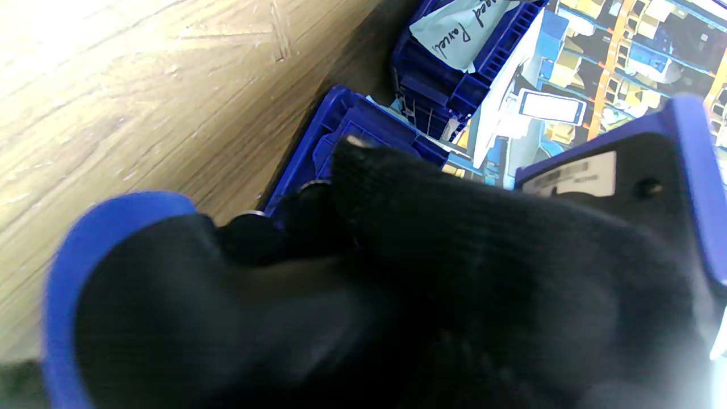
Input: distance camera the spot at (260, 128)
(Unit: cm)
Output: The spot at (260, 128) sits about 26 cm away.
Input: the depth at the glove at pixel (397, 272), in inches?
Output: The glove at pixel (397, 272) sits about 3 in away.
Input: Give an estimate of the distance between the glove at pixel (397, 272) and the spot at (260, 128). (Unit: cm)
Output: About 22 cm.
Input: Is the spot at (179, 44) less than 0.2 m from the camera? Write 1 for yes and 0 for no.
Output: 1
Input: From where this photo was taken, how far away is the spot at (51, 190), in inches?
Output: 5 in.
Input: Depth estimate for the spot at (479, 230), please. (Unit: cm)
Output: Approximately 7 cm.
